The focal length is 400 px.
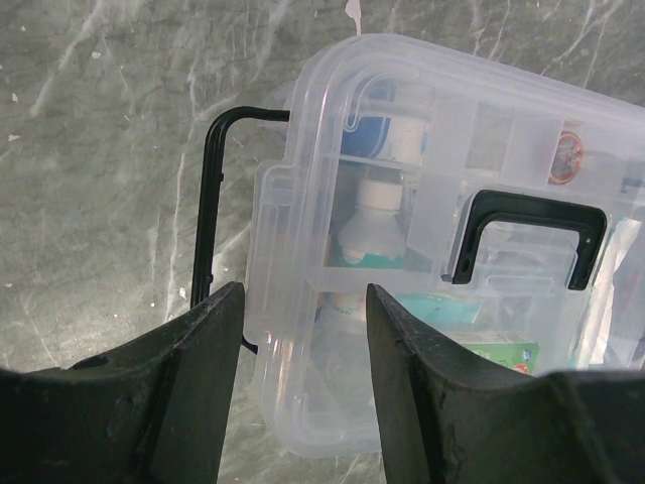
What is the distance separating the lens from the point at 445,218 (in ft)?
0.508

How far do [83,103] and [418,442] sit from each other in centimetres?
23.6

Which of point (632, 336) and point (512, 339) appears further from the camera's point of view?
point (632, 336)

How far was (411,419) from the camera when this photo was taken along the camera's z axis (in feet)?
0.244

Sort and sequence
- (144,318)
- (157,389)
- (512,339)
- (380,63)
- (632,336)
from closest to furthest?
(157,389) → (380,63) → (512,339) → (632,336) → (144,318)

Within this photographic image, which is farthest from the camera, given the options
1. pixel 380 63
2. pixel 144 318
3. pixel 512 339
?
pixel 144 318

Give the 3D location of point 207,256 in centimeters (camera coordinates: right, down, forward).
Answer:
(-7.5, 0.8, 25.9)

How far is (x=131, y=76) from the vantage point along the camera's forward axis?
219mm

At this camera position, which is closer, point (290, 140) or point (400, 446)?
point (400, 446)

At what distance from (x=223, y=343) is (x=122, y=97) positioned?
0.178 meters

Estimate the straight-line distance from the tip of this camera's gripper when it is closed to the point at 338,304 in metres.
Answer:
0.007

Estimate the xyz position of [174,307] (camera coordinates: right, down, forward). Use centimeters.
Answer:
(-9.7, 4.1, 26.1)

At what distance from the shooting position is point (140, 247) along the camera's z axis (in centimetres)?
24.4

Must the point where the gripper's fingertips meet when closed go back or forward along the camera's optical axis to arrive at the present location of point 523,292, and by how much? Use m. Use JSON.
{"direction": "forward", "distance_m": 0.030}

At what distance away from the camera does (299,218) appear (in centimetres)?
13.3

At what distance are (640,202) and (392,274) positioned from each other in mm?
136

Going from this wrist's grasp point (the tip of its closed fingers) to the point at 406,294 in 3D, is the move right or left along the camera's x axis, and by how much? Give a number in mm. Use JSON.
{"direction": "right", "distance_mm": 33}

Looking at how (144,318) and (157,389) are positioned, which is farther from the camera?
(144,318)

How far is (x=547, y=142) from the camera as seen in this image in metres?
0.162

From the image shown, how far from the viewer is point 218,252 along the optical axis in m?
0.261

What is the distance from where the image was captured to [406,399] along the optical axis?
78 mm

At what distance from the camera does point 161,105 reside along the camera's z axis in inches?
8.95

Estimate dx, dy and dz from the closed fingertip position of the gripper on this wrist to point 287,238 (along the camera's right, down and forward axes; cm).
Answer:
(-1.3, -2.1, -1.3)

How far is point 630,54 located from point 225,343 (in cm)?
40.9

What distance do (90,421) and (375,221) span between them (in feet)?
0.370

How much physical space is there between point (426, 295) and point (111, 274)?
0.191 m

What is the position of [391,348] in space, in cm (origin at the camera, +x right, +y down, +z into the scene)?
(1.7, 2.5, 9.5)
